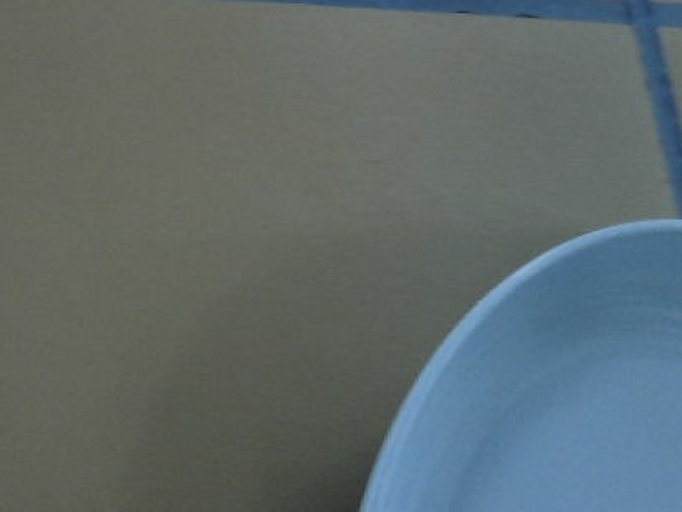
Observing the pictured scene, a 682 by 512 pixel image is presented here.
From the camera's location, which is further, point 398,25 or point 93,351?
point 398,25

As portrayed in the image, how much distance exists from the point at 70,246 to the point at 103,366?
0.032m

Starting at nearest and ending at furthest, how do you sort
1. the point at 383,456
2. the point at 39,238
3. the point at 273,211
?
1. the point at 383,456
2. the point at 39,238
3. the point at 273,211

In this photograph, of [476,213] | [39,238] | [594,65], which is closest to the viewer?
[39,238]

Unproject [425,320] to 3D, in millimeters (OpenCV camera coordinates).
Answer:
(24, 18, 221)

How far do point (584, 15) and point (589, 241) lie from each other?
0.366ft

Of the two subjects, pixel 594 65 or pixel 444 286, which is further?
pixel 594 65

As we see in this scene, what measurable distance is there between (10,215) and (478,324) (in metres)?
0.120

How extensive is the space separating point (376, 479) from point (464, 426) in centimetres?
3.0

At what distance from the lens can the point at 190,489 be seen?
0.187m

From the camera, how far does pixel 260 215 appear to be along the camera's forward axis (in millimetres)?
214

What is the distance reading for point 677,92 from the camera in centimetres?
27.5

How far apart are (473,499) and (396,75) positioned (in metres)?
0.127

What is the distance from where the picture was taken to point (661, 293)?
21.3 centimetres

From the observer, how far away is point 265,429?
197 millimetres

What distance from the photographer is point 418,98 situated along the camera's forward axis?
9.52 inches

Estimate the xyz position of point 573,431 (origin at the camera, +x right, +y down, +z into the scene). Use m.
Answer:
(0.060, 0.046, 0.206)

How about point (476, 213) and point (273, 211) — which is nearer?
point (273, 211)

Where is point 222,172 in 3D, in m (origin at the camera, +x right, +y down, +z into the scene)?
(-0.033, -0.024, 0.215)

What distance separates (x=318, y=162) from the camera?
22.5 cm

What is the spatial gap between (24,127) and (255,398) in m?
0.095

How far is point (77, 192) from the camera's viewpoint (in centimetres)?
20.1

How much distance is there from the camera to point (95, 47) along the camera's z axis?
0.214m
